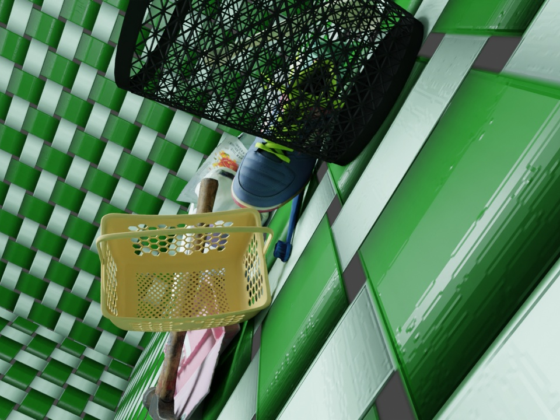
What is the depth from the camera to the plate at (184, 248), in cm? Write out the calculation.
Opposite edges: (190, 204), (186, 298)
Physical size across the view ≈ 21.6 cm
Apparent size = √((190 − 186)² + (298 − 204)²) = 94 px
Focal length ≈ 540 px
Distance = focal length × physical size / apparent size = 540 × 21.6 / 94 = 124.1 cm
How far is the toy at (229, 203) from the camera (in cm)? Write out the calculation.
Opposite edges: (221, 166), (262, 225)
Physical size across the view ≈ 12.7 cm
Apparent size = √((262 − 221)² + (225 − 166)²) = 72 px
Distance = focal length × physical size / apparent size = 540 × 12.7 / 72 = 95.2 cm
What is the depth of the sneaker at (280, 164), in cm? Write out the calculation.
Opposite edges: (329, 59), (240, 206)
Physical size across the view ≈ 21.9 cm
Apparent size = √((329 − 240)² + (206 − 59)²) = 172 px
Distance = focal length × physical size / apparent size = 540 × 21.9 / 172 = 68.8 cm
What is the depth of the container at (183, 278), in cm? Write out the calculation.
Opposite edges: (101, 270), (267, 270)
Physical size across the view ≈ 18.8 cm
Apparent size = 267 − 101 = 166 px
Distance = focal length × physical size / apparent size = 540 × 18.8 / 166 = 61.2 cm
